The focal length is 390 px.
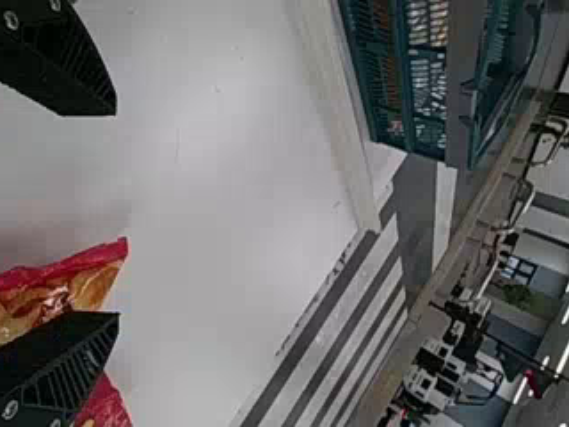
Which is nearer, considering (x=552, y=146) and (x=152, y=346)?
(x=152, y=346)

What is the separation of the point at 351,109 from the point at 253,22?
0.169 metres

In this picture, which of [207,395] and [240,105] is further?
[207,395]

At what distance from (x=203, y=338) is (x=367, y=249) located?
2.961 m

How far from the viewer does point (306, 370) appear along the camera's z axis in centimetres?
335.3

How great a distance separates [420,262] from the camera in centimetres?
532.4

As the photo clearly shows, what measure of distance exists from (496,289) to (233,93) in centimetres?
1553.9

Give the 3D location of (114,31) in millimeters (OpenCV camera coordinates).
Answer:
(-116, -124, 253)

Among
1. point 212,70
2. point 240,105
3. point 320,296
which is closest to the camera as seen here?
point 212,70

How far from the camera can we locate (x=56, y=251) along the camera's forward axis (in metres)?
0.278

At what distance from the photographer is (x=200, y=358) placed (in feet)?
1.617

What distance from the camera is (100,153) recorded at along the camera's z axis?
0.912 ft

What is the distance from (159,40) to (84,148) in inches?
3.88

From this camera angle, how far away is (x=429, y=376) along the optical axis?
27.456 ft

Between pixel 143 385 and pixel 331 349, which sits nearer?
pixel 143 385

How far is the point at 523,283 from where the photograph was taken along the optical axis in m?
13.475

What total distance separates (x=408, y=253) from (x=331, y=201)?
4200 mm

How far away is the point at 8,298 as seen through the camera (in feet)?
0.803

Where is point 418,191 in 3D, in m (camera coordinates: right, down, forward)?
(1.295, -0.217, 3.840)

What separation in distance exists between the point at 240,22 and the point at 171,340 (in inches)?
13.39

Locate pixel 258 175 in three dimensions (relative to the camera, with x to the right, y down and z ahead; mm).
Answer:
(-30, -44, 445)

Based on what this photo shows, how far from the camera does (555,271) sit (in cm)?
1314.1

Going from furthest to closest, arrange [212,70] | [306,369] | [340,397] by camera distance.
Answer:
[340,397]
[306,369]
[212,70]
